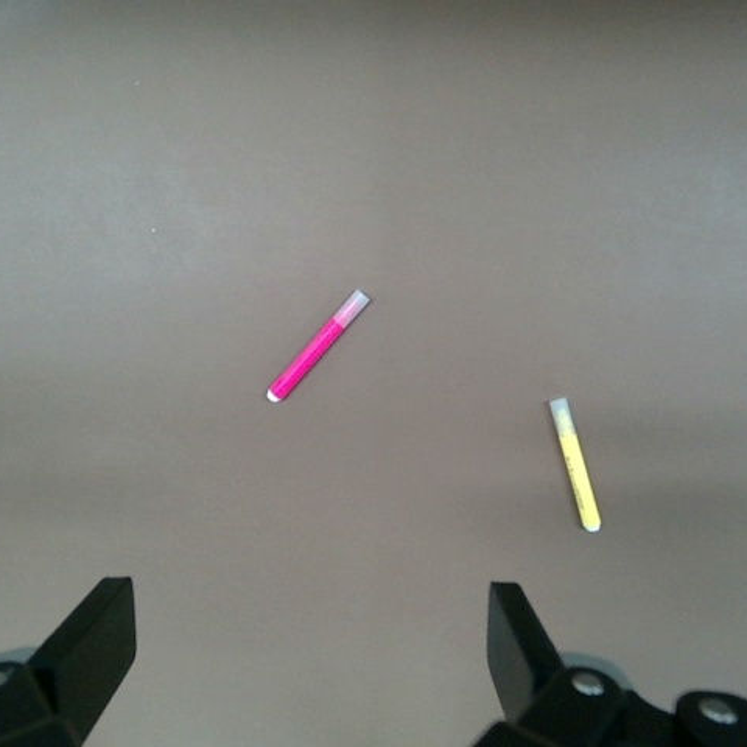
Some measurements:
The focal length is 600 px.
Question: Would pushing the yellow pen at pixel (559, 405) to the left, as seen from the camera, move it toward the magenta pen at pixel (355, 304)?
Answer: yes

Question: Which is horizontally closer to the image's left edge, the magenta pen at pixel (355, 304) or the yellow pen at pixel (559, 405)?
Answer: the magenta pen

